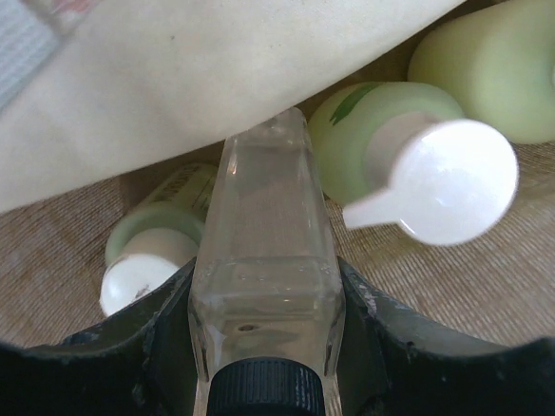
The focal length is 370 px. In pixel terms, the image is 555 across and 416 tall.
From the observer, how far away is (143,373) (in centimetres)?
6.5

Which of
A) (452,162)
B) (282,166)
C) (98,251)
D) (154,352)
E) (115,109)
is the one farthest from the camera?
(98,251)

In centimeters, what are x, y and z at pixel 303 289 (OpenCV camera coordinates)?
(0.7, 2.3, 10.5)

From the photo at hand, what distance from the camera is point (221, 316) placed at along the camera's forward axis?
10.5 cm

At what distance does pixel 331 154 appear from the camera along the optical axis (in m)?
0.20

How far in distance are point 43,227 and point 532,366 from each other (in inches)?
8.47

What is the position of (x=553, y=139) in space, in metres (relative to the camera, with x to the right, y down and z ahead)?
(0.148, -0.037, 0.199)

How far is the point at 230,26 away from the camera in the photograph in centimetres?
9.6

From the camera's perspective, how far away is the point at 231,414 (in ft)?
0.29

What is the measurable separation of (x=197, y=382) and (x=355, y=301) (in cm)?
5.5

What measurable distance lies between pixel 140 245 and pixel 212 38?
0.376ft

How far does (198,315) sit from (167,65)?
69 mm

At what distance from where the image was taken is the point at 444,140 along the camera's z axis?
0.13 m

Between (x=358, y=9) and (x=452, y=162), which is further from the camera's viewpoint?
(x=452, y=162)

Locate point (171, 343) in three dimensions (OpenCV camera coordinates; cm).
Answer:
(-2.4, 3.1, 8.3)

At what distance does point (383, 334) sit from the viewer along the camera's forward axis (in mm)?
73

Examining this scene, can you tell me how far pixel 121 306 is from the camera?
0.580 ft

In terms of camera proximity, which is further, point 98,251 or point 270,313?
point 98,251

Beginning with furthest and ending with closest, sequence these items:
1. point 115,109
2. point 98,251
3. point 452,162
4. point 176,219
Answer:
point 98,251 > point 176,219 > point 452,162 > point 115,109

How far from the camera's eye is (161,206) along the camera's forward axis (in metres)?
0.20

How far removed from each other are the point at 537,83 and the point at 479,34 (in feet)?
0.14

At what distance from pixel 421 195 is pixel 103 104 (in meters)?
0.11

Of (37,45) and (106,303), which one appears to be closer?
(37,45)
